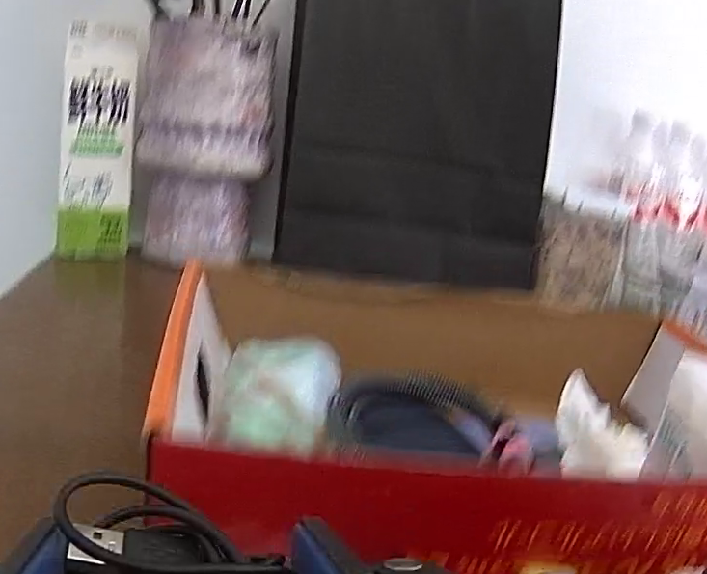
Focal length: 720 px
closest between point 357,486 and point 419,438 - point 357,486
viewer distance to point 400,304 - 45.0 cm
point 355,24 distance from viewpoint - 65.7 cm
